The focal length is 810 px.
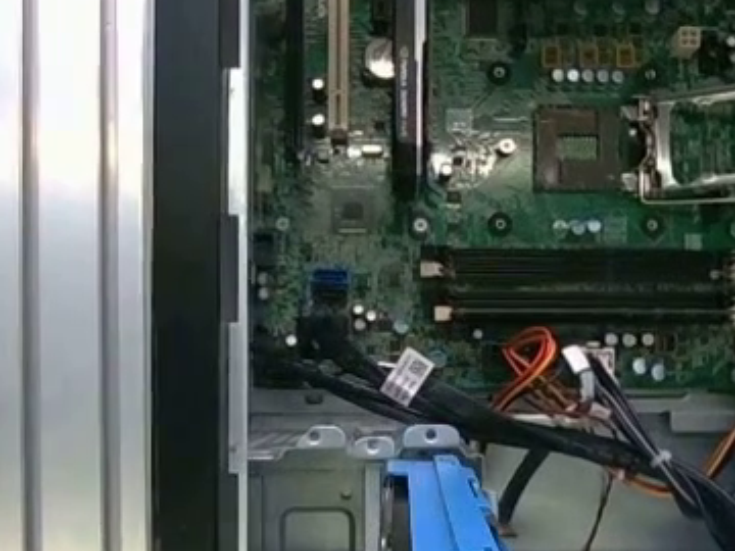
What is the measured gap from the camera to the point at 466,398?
1.041 feet

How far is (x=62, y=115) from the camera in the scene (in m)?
0.431

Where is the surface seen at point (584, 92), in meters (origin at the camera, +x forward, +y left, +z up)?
(0.411, -0.108, 0.090)

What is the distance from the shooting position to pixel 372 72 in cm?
40.6

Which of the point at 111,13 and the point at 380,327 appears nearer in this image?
the point at 380,327

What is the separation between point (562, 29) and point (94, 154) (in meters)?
0.244

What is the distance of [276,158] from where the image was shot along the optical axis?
0.407 m

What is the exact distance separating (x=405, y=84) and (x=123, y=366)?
201 mm

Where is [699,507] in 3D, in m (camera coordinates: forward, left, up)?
(0.322, -0.137, -0.095)

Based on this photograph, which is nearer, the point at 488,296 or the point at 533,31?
the point at 488,296

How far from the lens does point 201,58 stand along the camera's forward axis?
24.7cm

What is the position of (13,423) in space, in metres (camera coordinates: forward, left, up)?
(0.411, 0.180, -0.075)

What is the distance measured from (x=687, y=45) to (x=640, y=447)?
0.201 m

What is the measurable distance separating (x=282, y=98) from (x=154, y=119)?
0.171m

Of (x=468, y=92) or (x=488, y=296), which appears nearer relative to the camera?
(x=488, y=296)

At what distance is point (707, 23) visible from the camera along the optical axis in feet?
1.360

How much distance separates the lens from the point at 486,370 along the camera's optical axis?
1.284 feet

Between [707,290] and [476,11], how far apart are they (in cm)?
17.8

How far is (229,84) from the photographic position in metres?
0.253

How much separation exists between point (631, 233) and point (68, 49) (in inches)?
11.86

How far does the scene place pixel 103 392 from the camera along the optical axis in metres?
0.413
